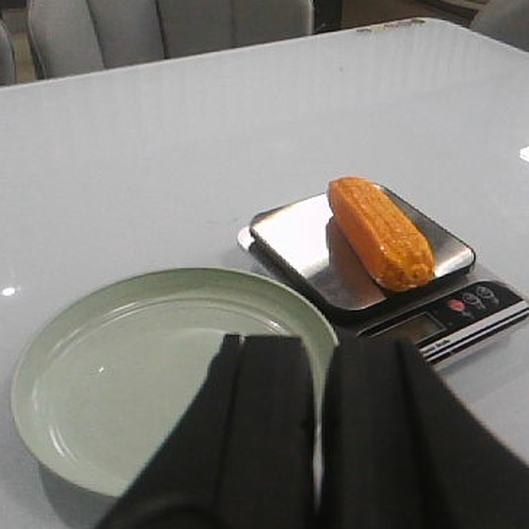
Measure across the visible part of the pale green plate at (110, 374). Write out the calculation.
Physical span ≈ 19.4 cm
Opposite edges: (21, 432), (306, 300)
Apparent span = sqrt((306 - 21)^2 + (432 - 300)^2) = 314 px
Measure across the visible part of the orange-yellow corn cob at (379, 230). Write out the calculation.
Physical span ≈ 4.5 cm
Opposite edges: (352, 248), (405, 215)
Apparent span = sqrt((405 - 352)^2 + (248 - 215)^2) = 62 px
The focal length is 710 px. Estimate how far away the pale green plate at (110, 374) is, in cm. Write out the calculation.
Distance from the camera = focal length * physical span / apparent span = 710 * 19.4 / 314 = 43.9 cm
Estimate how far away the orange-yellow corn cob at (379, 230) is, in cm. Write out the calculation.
Distance from the camera = focal length * physical span / apparent span = 710 * 4.5 / 62 = 51.5 cm
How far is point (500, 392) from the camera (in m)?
0.473
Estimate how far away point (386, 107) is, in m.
0.864
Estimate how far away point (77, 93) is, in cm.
85.1
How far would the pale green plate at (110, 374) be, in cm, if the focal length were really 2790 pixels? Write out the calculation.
Distance from the camera = focal length * physical span / apparent span = 2790 * 19.4 / 314 = 172.4 cm
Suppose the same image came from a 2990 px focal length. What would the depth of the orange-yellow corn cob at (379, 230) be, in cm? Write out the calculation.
Distance from the camera = focal length * physical span / apparent span = 2990 * 4.5 / 62 = 217.0 cm
